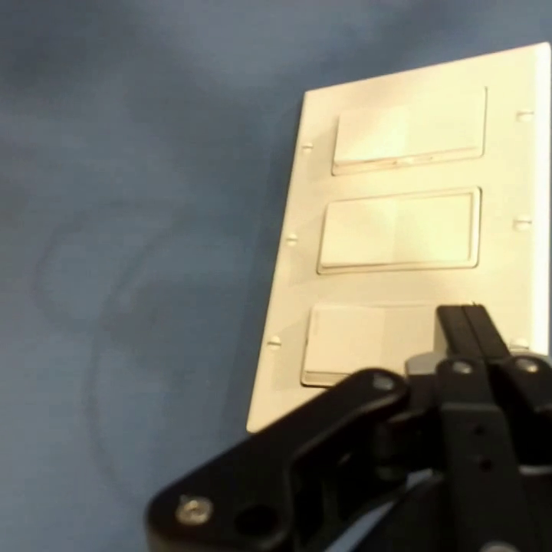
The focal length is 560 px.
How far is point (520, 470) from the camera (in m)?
0.089
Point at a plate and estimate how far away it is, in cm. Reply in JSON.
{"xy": [394, 287], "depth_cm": 20.9}
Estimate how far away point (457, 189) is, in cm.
21.3
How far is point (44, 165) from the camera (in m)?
0.351
